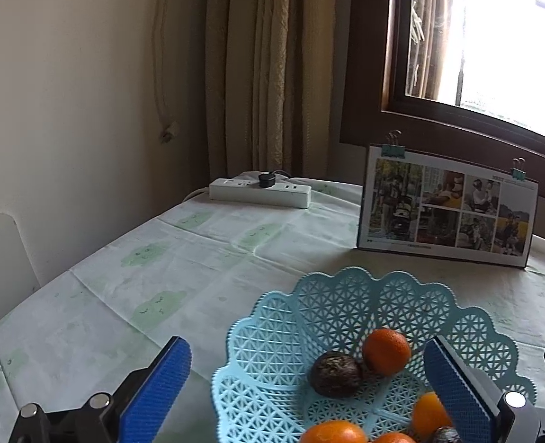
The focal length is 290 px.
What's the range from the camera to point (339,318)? Around 231 millimeters.
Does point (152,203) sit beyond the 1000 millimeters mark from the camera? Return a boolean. False
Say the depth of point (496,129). Around 651 millimeters.
